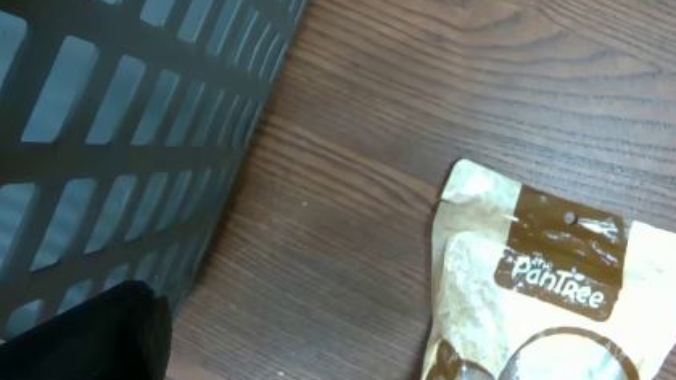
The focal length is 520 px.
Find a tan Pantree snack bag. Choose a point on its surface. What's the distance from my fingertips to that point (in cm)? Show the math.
Where the fingertips would meet: pixel (407, 313), depth ≈ 9.5 cm
Tan Pantree snack bag: pixel (562, 295), depth ≈ 29.8 cm
Forward = object depth - fingertip depth = 29.8 - 9.5 = 20.3 cm
Right of the fingertips ≈ 8.7 cm
Down from the fingertips ≈ 6.2 cm
Straight-line distance = √(forward² + right² + down²) = √(20.3² + 8.7² + 6.2²) = 22.9 cm
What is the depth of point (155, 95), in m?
0.180
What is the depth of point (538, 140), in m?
0.323
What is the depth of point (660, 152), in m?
0.319
